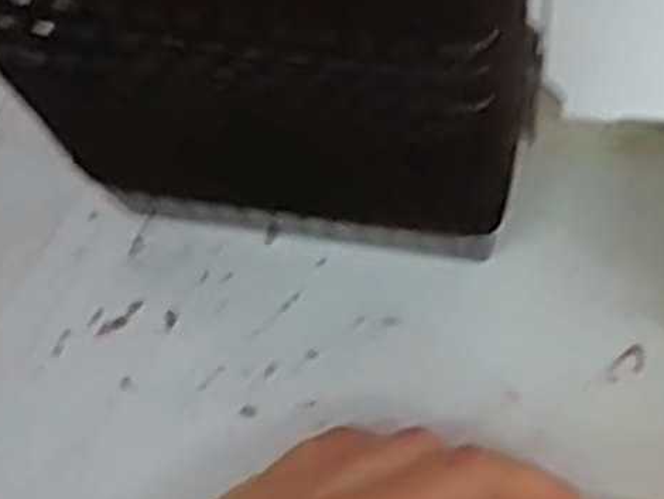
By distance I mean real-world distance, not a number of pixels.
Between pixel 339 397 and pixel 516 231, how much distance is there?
0.068m

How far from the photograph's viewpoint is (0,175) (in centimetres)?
32.5

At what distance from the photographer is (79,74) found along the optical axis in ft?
0.758

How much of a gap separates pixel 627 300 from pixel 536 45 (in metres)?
0.073

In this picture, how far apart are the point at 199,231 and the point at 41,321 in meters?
0.050

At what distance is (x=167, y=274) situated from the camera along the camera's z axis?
306 millimetres

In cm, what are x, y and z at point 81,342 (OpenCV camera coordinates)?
(-6.9, 2.6, 30.3)

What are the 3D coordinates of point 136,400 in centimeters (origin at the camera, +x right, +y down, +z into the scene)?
(-5.3, 4.2, 29.6)

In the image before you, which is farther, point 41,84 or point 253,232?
point 253,232

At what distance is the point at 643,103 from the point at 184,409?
0.146 meters

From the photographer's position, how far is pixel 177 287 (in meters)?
0.304

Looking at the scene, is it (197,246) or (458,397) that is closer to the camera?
(458,397)

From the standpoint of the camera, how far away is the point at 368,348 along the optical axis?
0.949 ft

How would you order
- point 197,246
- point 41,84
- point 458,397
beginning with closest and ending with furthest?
point 41,84 → point 458,397 → point 197,246

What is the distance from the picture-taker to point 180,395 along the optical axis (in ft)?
0.960

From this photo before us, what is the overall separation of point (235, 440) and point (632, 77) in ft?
0.464

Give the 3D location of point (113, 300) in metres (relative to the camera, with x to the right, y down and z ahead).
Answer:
(-0.061, 0.015, 0.306)

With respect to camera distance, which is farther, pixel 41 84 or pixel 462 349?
pixel 462 349

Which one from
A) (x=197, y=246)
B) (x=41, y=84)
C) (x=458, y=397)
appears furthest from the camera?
(x=197, y=246)

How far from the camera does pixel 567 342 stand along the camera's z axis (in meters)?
0.281

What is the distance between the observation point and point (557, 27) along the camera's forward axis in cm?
27.3

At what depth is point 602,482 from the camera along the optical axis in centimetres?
26.6

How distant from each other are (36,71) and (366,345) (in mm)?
110
